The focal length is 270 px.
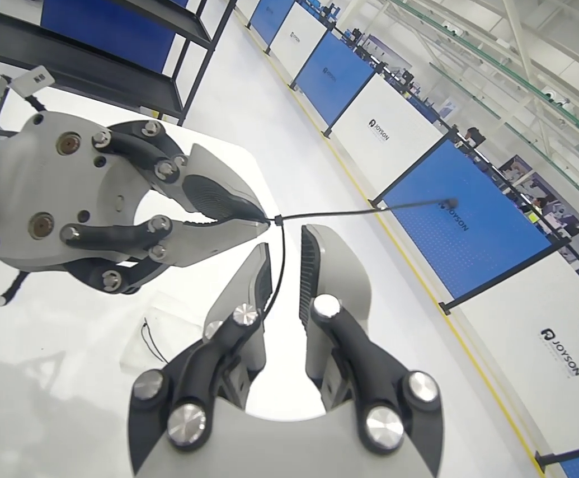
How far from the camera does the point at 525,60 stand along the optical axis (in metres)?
4.47

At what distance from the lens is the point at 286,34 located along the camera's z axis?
14.953ft

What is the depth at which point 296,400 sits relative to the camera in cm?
44.2

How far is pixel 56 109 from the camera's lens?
0.51 metres

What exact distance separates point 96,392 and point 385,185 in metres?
3.49

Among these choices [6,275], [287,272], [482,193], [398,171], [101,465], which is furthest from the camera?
[398,171]

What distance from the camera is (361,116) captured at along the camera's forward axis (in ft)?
12.13

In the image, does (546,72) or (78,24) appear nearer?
(78,24)

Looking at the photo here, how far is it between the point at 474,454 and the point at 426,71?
6.08 m

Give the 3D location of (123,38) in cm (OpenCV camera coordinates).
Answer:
(-85.2, -104.2, 131.5)

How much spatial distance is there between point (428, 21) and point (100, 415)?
280.19 inches

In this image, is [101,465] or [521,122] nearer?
[101,465]

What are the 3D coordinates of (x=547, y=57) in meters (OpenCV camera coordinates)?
(4.543, -3.190, 4.412)

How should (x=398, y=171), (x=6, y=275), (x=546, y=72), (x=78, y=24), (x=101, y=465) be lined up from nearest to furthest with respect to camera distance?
(x=101, y=465) < (x=6, y=275) < (x=78, y=24) < (x=398, y=171) < (x=546, y=72)

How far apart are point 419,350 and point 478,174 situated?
1.77 meters

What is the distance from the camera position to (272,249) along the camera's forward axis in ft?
2.13

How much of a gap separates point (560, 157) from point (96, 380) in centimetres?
684.3

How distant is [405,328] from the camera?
212.0cm

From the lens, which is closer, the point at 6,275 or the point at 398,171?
the point at 6,275

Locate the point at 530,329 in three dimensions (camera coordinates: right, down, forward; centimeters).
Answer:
(204.2, 76.2, 217.0)

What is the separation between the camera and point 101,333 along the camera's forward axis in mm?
335

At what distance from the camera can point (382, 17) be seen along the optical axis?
17.845ft

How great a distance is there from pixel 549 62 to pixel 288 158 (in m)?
5.27
